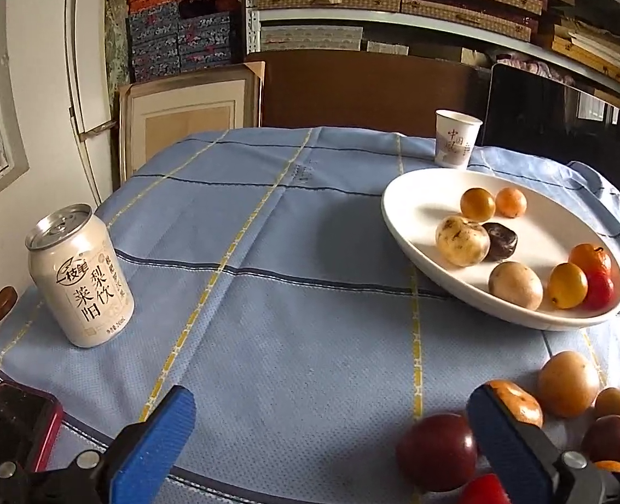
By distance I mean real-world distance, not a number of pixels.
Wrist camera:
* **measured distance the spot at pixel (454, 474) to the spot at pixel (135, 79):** 176.5 centimetres.
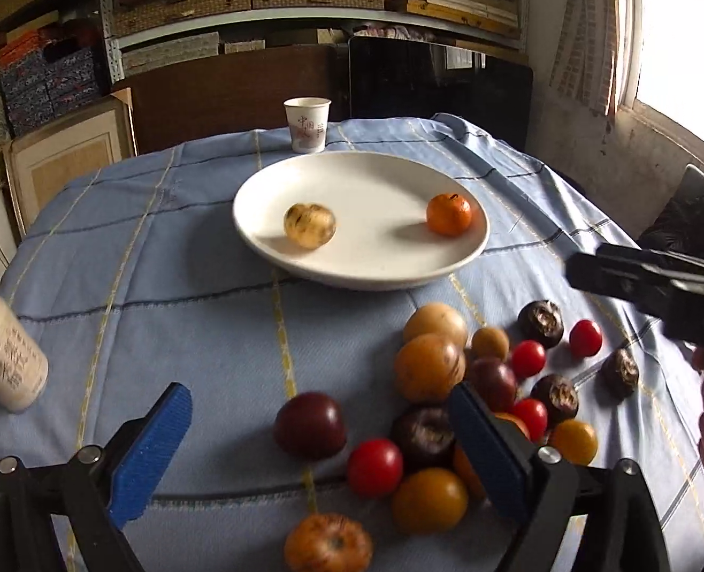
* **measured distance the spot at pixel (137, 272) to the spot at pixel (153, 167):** 30.3 centimetres.
